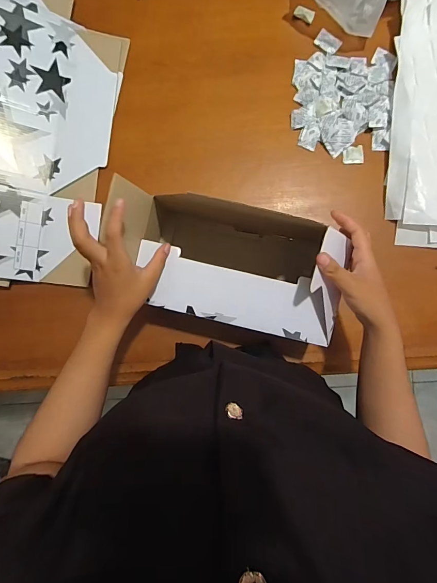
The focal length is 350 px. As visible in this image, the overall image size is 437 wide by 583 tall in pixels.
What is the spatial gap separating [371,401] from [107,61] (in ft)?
2.156

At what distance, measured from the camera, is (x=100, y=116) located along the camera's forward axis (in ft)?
1.908

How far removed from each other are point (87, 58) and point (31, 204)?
261 mm

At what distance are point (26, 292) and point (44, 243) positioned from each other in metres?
0.088

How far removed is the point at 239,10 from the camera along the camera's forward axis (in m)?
0.590

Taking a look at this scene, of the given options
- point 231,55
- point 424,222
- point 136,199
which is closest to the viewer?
point 136,199

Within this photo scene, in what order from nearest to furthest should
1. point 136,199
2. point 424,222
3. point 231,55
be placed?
point 136,199
point 424,222
point 231,55

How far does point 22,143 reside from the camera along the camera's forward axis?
55.4cm

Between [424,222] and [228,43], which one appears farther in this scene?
[228,43]

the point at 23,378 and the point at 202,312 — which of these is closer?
the point at 202,312

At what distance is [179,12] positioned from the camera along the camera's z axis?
0.589 metres

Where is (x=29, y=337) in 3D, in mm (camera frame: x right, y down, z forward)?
(-318, 77, 586)

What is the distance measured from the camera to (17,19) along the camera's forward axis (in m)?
0.537

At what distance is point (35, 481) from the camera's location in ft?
1.059

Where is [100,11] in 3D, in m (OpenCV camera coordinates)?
(-0.200, -0.473, 0.588)

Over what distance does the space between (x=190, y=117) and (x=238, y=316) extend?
364mm

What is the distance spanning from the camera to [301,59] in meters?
0.577

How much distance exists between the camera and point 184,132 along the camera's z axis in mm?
597

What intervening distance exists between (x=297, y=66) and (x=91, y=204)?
424 mm

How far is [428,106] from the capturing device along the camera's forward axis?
54.4 centimetres

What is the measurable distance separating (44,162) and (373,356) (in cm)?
57.2

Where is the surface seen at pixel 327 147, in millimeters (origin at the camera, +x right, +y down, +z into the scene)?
(180, -237, 570)

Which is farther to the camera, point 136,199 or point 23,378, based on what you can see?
point 23,378
